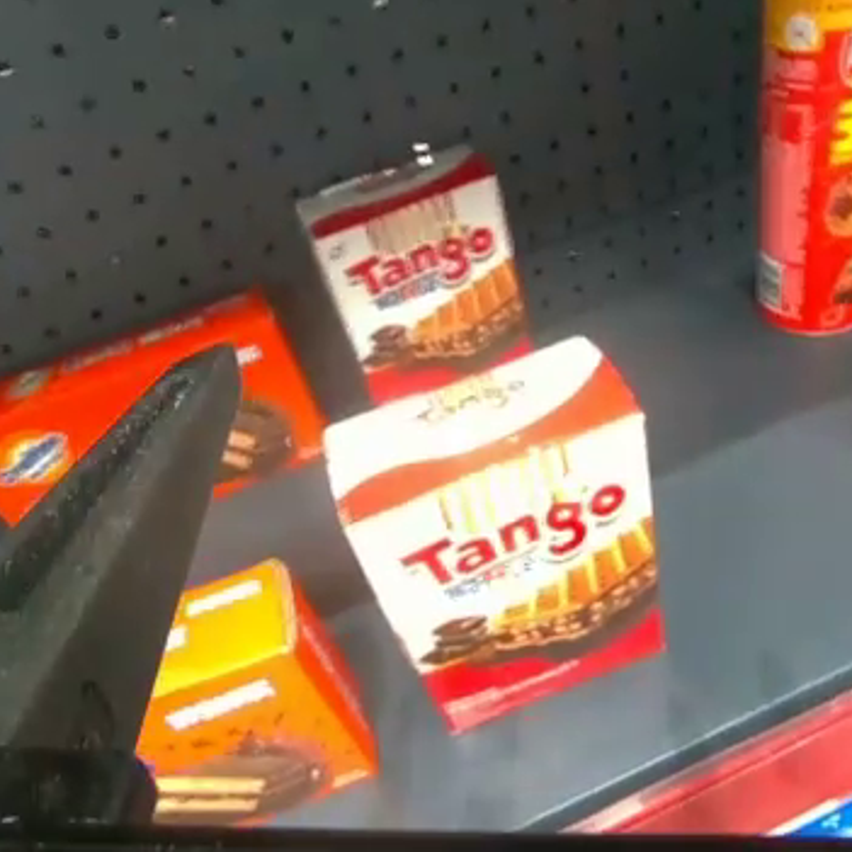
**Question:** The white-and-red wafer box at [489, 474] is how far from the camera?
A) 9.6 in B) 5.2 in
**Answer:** A

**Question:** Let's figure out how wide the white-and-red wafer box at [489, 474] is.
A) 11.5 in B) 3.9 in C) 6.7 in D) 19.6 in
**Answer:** B

